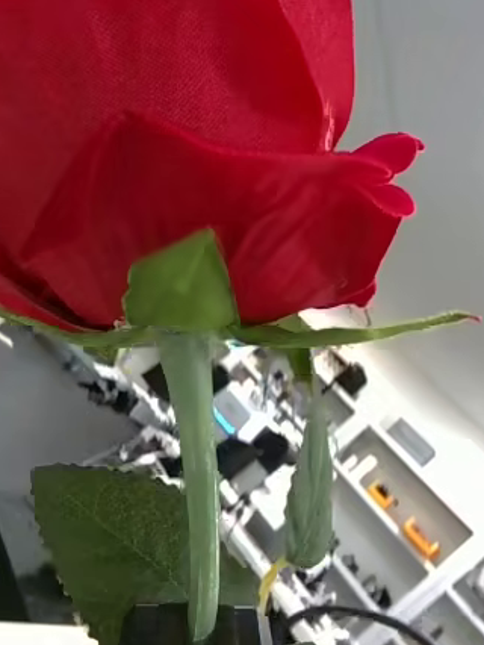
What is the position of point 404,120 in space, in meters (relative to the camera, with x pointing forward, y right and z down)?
(3.300, 0.883, -1.104)

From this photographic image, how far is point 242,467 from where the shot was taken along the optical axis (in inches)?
89.08

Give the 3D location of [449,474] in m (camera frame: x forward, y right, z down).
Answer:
(5.393, 1.844, 1.356)

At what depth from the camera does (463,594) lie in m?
4.96

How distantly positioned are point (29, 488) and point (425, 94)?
2.87 metres

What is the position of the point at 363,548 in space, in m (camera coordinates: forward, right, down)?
(5.274, 1.065, 1.993)

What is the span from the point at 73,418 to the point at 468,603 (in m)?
3.54

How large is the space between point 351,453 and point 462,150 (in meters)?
3.32

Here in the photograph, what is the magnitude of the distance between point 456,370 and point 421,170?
2228 mm

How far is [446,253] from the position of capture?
395.3 cm

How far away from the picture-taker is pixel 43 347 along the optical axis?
5488 millimetres

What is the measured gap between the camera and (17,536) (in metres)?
2.22

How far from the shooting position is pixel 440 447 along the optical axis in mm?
5508

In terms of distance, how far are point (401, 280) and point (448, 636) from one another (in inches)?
113.45

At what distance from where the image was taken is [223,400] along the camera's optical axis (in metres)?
2.33

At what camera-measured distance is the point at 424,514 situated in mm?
5299

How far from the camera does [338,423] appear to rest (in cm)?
580.1

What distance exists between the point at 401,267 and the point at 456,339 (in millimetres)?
716
